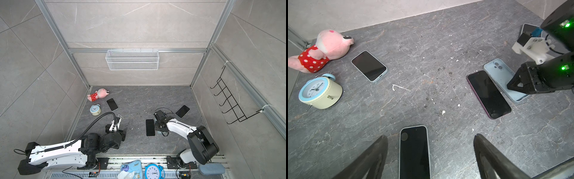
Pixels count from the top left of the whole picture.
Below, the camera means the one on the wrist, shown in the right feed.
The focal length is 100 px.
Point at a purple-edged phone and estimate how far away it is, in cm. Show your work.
Position in the image: (489, 94)
Edges: (478, 100), (497, 88)
Apparent size = √((497 - 478)² + (100 - 88)²) = 22 px
Real size ≈ 7.5 cm
Distance from the camera = focal length × real size / apparent size = 100 × 7.5 / 22 = 34.1 cm
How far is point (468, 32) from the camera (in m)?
0.464
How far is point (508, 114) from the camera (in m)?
0.290
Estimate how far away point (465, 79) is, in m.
0.350
